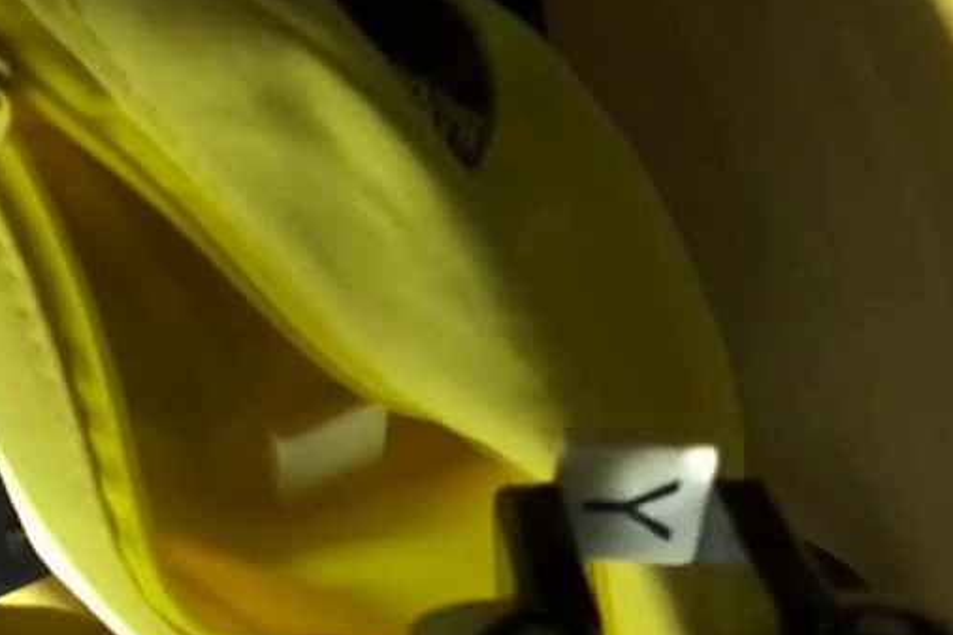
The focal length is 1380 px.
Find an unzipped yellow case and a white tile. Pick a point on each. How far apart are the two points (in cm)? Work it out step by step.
Unzipped yellow case: pixel (383, 230), depth ≈ 16.1 cm
White tile: pixel (639, 504), depth ≈ 16.4 cm
Offset in the image plane ≈ 4.4 cm
Depth offset = 16.4 - 16.1 = 0.3 cm
Straight-line distance = √(offset in the image plane² + depth offset²) = √(4.4² + 0.3²) = 4.4 cm
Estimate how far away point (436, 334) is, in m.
0.164
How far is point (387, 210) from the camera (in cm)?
16.0
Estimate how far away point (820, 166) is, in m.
0.262
